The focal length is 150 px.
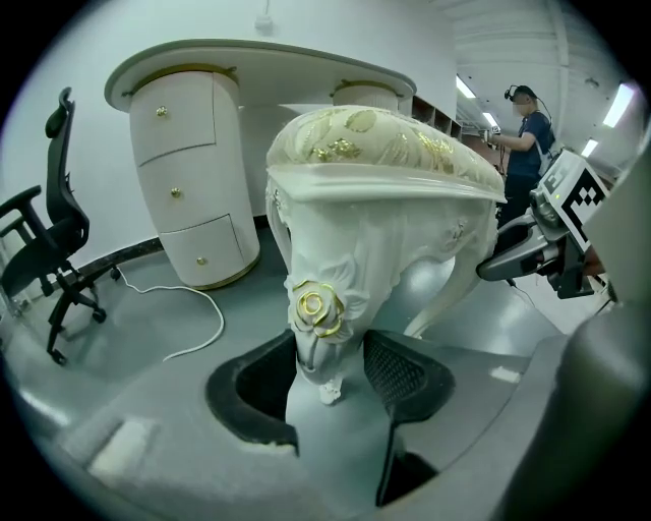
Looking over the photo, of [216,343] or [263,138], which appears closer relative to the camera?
[216,343]

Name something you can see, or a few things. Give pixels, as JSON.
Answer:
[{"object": "table", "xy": [254, 61]}, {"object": "gilt rose", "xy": [317, 304]}, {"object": "person", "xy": [528, 122]}, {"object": "white cable", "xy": [221, 315]}, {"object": "drawer pedestal", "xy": [187, 183]}, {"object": "office chair", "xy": [51, 235]}]

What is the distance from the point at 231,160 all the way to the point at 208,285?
0.454 meters

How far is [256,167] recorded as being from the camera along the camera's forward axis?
0.787 meters

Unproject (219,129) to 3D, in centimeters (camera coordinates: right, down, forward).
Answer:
(-31.2, -36.9, 31.2)

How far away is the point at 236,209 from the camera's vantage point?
48.2cm

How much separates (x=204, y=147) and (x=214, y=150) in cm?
3.0

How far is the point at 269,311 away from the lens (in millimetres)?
462

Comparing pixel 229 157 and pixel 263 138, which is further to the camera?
pixel 263 138

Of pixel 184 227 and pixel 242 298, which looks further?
pixel 242 298

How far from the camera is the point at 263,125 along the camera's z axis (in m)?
0.669

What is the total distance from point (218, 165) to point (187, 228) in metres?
0.208

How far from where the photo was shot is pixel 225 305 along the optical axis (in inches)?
18.36

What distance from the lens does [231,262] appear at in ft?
1.679

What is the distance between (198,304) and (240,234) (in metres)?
0.306

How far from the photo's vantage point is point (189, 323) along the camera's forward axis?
0.390 metres

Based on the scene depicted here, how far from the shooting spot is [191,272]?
435 millimetres

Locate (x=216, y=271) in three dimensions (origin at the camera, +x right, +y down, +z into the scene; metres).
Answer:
(-0.398, 0.050, 0.481)
